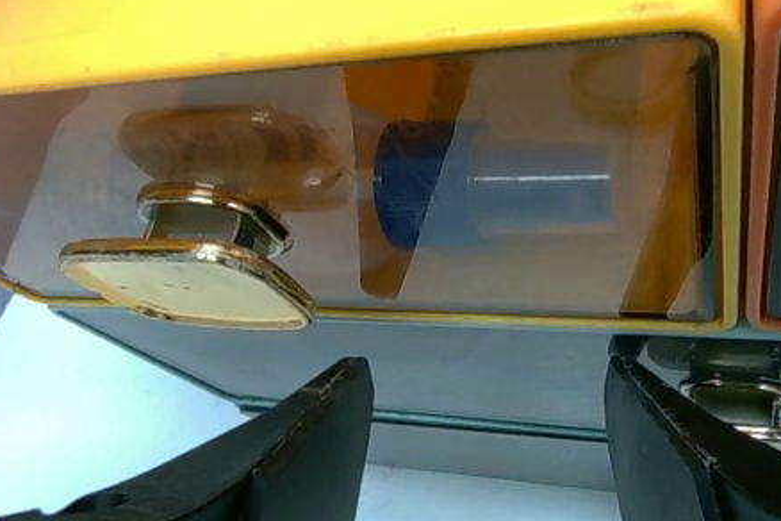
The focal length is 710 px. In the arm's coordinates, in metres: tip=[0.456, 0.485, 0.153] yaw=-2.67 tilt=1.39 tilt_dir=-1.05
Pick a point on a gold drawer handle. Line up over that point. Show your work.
Gold drawer handle: pixel (197, 270)
Spot straight below the gripper: (486, 373)
Error right in the picture: about -0.028 m
Error up in the picture: about -0.002 m
Picture right, in the arm's axes = (cos(yaw), sin(yaw)) = (cos(-2.67), sin(-2.67)) = (-0.891, -0.454)
Picture up, in the arm's axes = (-sin(yaw), cos(yaw)) = (0.454, -0.891)
Move = error right * picture right + error up * picture up = -0.028 * (-0.891, -0.454) + (-0.002) * (0.454, -0.891) = (0.024, 0.014) m
Goal = tip + move = (0.456, 0.485) + (0.024, 0.014) = (0.480, 0.499) m
Distance to move = sqrt(0.024^2 + 0.014^2) = 0.028 m
Lined up before moving (within 0.02 m)? 0.028 >= 0.02, so no
